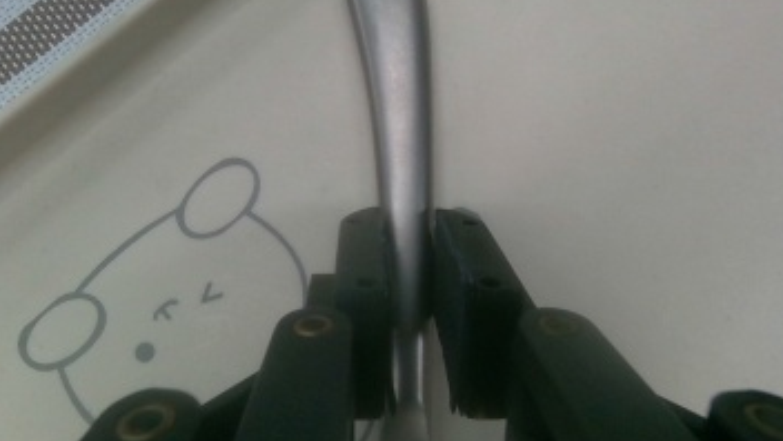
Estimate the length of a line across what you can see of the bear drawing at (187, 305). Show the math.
Real size: about 6.3 cm
Edge pixels: (70, 405), (276, 229)
Size in pixels = sqrt((276 - 70)^2 + (405 - 229)^2) = 271 px
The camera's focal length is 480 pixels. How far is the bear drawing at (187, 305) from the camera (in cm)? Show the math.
Distance from the camera = focal length * real size / size in pixels = 480 * 6.3 / 271 = 11.2 cm
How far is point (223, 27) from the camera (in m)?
0.12
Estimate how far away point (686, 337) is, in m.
0.12
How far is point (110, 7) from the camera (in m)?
0.12
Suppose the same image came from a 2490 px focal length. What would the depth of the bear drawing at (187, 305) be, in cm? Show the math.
Distance from the camera = focal length * real size / size in pixels = 2490 * 6.3 / 271 = 57.9 cm
